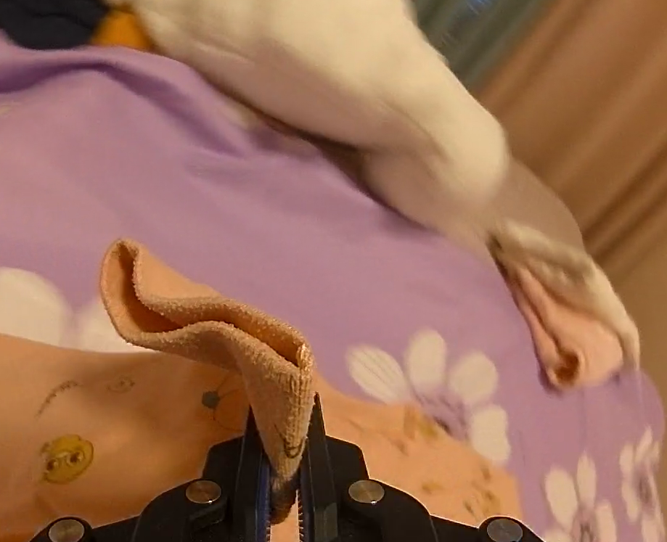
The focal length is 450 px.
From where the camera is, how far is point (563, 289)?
22.81 inches

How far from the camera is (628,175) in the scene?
4.092 feet

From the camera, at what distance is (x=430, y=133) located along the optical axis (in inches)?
16.87

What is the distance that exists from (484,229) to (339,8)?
49.7cm

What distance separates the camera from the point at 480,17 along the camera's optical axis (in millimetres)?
1010

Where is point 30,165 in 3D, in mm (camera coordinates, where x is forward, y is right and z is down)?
(306, -251, -93)

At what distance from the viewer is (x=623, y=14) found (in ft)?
3.067

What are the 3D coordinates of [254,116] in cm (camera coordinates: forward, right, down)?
(46.9, -8.4, -17.1)

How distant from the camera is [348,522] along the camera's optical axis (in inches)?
2.83

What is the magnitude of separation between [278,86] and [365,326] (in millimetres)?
260

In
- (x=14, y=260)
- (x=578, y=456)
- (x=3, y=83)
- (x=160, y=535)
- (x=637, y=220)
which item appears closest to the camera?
(x=160, y=535)

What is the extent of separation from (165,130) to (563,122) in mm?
1190

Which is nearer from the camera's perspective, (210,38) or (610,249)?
(210,38)

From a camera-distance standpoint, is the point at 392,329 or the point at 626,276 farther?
the point at 626,276

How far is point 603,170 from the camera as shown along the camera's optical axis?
1.250m

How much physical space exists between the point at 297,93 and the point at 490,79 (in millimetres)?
916

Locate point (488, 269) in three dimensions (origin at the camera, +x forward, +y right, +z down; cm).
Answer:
(60.8, 21.9, -0.3)

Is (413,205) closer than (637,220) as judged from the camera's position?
Yes

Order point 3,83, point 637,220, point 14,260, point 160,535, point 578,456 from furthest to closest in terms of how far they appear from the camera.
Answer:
point 637,220 → point 578,456 → point 3,83 → point 14,260 → point 160,535

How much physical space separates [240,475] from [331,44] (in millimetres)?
388

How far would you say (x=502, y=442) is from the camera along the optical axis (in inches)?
18.38

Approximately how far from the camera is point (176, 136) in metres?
0.428

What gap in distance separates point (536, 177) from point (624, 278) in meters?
0.604
